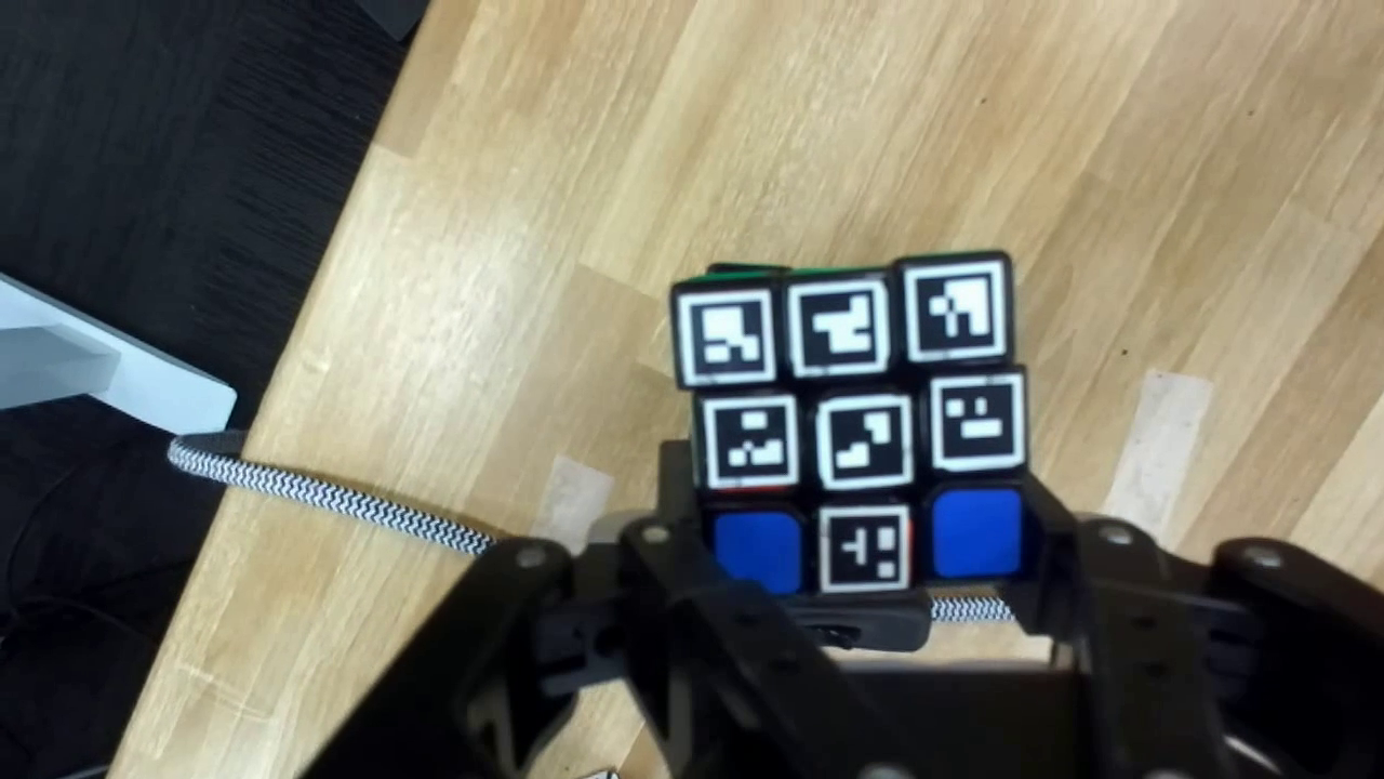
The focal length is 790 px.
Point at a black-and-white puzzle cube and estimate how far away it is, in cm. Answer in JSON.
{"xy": [977, 418], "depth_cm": 12.8}
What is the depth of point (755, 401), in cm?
12.7
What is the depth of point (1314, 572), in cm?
11.3
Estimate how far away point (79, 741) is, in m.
1.03
